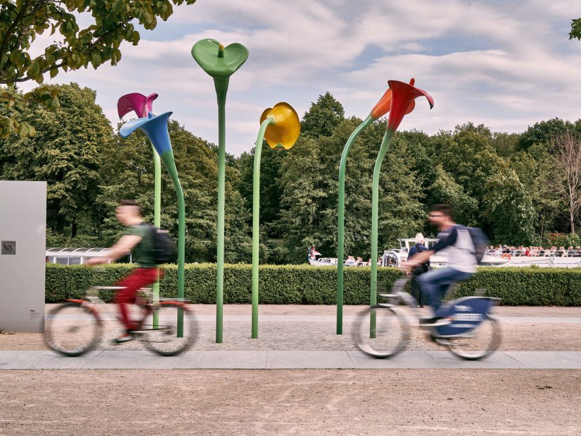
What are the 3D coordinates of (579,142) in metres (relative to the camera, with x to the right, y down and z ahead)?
(23.41, -6.15, 50.15)

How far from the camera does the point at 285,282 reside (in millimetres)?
16390

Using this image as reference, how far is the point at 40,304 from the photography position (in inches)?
402

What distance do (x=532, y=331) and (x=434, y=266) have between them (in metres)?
10.9

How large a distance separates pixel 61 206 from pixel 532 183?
36.1 metres

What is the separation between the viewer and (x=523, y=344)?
971 centimetres

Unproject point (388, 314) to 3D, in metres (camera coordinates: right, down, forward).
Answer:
(1.24, 1.21, 7.79)

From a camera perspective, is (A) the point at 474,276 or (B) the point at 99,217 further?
(B) the point at 99,217

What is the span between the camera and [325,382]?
685cm

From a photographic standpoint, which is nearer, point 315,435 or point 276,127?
point 315,435

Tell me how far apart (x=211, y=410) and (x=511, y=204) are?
45576 millimetres

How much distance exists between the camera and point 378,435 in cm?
500

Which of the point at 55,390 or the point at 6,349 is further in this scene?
the point at 6,349

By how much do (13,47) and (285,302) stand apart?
1132 centimetres

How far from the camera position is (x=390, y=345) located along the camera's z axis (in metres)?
7.98

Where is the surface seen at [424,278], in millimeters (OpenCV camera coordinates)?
(1652, 741, 7613)

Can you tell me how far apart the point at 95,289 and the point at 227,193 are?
113 ft

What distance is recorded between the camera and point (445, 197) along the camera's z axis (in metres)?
53.6

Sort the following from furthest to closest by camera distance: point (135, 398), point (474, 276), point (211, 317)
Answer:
1. point (474, 276)
2. point (211, 317)
3. point (135, 398)

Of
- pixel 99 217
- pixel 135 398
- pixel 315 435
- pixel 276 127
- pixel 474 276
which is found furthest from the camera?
pixel 99 217

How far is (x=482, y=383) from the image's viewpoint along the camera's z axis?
6879mm

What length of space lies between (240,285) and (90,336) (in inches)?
331

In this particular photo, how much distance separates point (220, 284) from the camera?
30.5ft
